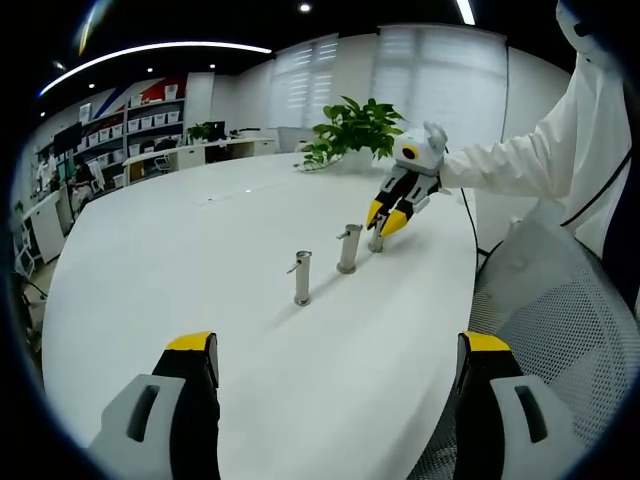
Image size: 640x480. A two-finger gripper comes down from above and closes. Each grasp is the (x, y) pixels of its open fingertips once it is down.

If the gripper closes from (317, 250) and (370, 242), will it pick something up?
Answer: Yes

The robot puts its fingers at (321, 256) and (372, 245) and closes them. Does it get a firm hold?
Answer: Yes

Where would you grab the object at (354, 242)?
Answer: [[332, 239], [369, 256]]

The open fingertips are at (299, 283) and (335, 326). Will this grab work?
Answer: No

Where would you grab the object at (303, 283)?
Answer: [[288, 265], [314, 293]]

